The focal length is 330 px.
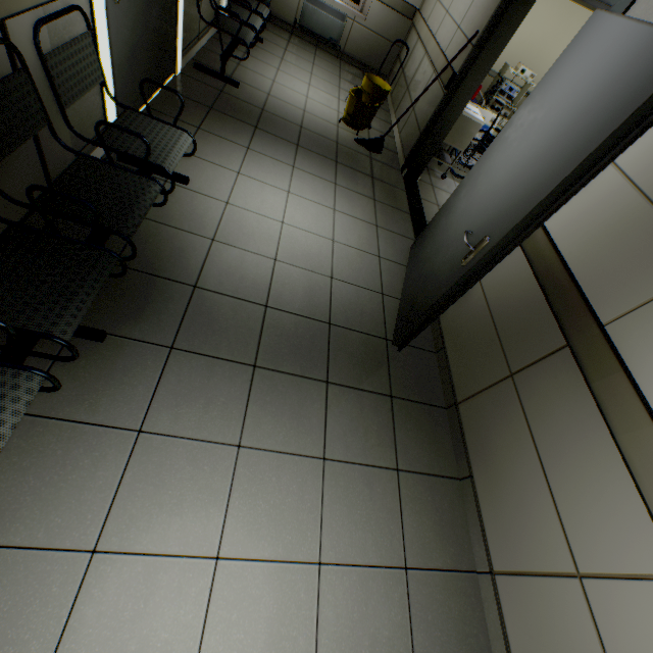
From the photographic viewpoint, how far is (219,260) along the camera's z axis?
2455 millimetres

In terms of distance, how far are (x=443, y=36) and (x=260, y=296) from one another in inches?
187

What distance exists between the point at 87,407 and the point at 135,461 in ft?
1.20

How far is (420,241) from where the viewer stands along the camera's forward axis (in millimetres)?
3254

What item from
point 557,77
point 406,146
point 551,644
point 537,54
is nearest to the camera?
point 551,644

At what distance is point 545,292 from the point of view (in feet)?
6.29

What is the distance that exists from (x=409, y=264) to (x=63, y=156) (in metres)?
2.79

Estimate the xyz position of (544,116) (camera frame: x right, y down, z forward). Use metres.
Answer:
(1.32, -1.27, 1.98)

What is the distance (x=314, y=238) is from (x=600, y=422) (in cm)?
241

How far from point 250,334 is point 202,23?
4.52 m

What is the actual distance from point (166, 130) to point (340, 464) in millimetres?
2557

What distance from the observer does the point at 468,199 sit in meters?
2.53

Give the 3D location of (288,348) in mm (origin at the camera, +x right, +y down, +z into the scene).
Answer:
(-265, 152, 2258)

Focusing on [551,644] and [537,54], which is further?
[537,54]

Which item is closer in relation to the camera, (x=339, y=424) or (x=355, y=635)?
(x=355, y=635)

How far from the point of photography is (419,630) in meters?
1.64

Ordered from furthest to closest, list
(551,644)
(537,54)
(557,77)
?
(537,54)
(557,77)
(551,644)

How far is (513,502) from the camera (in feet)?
5.98

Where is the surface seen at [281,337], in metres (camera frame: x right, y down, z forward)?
(-0.32, 0.07, 2.29)

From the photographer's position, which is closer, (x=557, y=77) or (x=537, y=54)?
(x=557, y=77)

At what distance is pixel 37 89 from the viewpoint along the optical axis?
1.64m

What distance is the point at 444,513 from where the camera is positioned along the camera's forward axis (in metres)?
2.03

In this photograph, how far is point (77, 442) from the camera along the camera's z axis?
1527 mm
